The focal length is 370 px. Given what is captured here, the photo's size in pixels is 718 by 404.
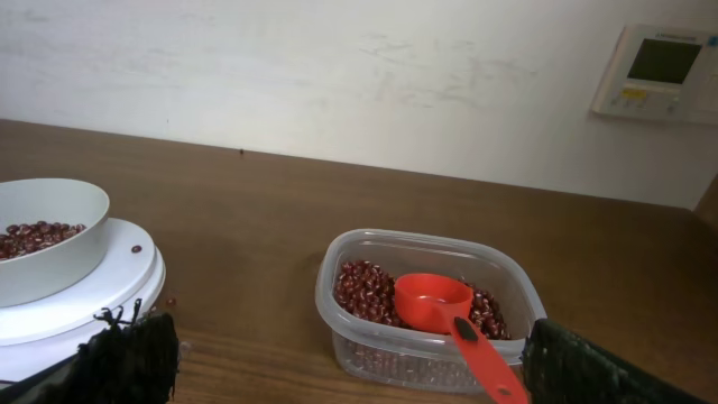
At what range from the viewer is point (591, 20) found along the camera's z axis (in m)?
0.514

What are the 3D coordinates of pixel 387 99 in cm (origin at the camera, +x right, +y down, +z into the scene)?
(5.1, -16.2, 58.0)

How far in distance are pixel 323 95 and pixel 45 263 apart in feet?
1.425

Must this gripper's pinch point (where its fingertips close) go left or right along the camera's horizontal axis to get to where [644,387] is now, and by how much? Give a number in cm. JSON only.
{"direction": "right", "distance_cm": 4.8}

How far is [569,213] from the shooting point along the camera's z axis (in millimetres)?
558

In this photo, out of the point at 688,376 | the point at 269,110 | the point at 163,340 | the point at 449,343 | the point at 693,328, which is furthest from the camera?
the point at 269,110

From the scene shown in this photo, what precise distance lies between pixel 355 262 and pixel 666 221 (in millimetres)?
561

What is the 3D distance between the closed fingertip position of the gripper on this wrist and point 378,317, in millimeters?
171

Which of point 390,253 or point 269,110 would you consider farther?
point 269,110

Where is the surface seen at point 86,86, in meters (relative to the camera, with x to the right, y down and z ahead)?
(-0.450, -0.191, 0.602)

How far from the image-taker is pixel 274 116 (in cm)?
60.4

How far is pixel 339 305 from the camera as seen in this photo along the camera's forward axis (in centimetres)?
23.8

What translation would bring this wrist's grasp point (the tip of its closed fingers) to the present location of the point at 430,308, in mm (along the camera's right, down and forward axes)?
(51, 39, 156)

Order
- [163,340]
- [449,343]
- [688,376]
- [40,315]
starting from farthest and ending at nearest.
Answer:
[688,376] → [40,315] → [449,343] → [163,340]

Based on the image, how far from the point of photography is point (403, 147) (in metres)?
0.616

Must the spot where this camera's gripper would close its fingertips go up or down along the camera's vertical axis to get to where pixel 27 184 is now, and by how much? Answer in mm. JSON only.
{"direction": "up", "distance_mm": 49}

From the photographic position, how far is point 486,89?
1.849 ft

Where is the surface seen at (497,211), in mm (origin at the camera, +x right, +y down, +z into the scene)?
(209, 15, 536)

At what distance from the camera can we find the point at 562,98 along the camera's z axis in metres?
0.563

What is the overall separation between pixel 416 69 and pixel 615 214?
390 millimetres

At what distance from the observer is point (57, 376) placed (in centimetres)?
6.1

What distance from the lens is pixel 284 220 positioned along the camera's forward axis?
0.453 meters

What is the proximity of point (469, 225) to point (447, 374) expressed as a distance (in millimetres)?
274

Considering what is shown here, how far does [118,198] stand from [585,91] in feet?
2.234

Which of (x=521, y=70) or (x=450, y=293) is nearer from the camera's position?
(x=450, y=293)

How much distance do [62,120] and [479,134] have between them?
0.720 meters
